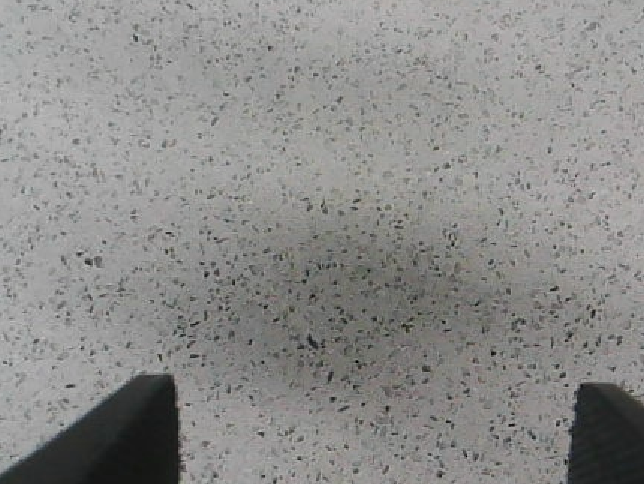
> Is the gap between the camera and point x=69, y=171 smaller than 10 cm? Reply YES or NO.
NO
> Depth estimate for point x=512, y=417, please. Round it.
24 cm
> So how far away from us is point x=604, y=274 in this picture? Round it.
25 cm
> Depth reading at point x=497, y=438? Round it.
24 cm
